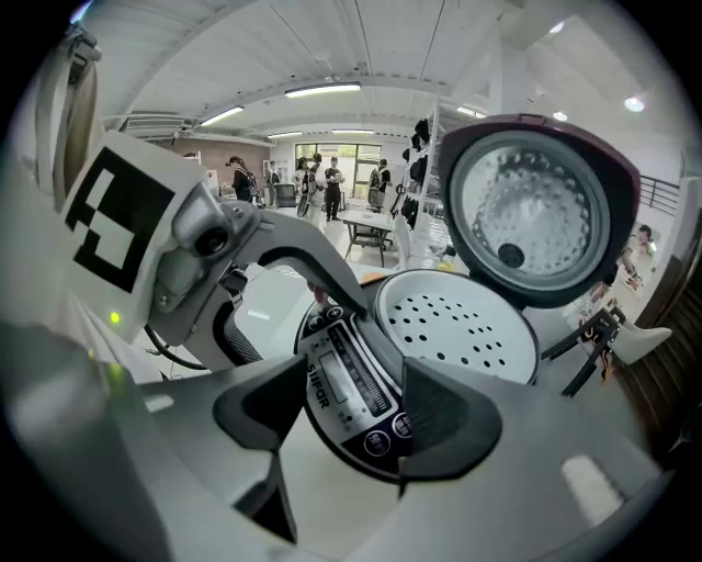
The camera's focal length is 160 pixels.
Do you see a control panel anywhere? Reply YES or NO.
YES
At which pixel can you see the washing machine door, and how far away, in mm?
I'd need a view that shows the washing machine door, and this one doesn't.
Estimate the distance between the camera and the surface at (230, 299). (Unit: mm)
Roughly 89 mm.
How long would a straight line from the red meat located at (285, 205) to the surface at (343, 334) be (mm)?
I don't see the red meat anywhere in the frame.
